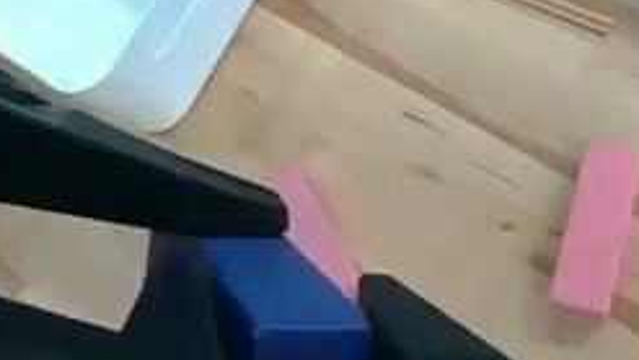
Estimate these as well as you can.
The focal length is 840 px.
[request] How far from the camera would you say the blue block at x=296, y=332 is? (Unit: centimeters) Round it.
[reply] 9 cm or so.
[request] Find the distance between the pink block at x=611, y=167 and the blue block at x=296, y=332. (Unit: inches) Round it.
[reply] approx 12 in
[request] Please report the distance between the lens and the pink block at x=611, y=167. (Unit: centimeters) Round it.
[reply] 37 cm, roughly.
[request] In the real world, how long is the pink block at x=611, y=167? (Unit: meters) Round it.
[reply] Around 0.08 m, longest side.
